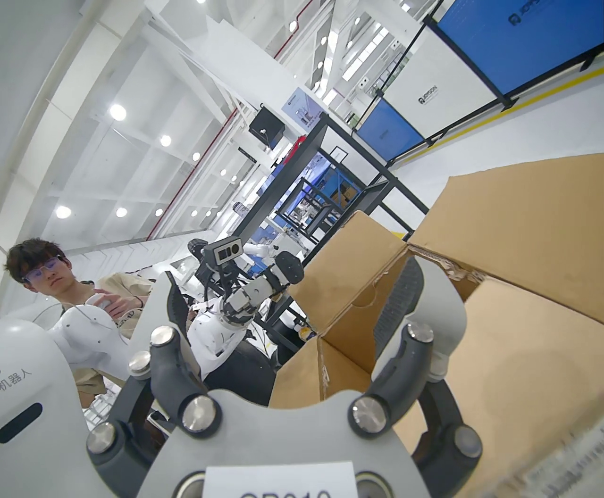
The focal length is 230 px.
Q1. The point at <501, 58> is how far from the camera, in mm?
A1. Approximately 1704 millimetres.

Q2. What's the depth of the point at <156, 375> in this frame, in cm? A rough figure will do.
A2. It's about 7 centimetres away.

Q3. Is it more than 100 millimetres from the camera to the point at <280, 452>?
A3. No

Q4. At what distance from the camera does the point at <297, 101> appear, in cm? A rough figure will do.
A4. About 327 centimetres.

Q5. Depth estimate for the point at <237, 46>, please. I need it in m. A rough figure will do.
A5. Depth: 3.26 metres.

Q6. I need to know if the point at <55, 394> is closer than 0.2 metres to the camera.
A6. No

